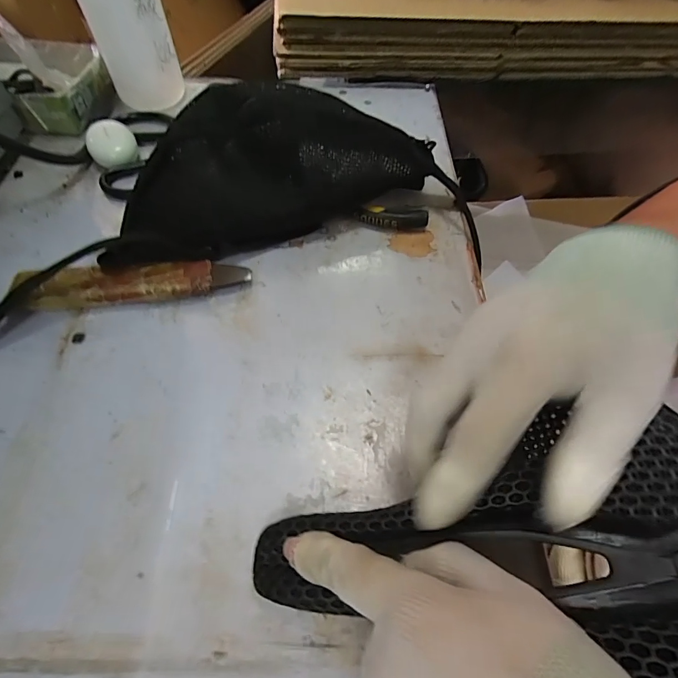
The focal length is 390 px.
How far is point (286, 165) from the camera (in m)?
0.30
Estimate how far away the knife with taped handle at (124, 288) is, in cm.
32.2
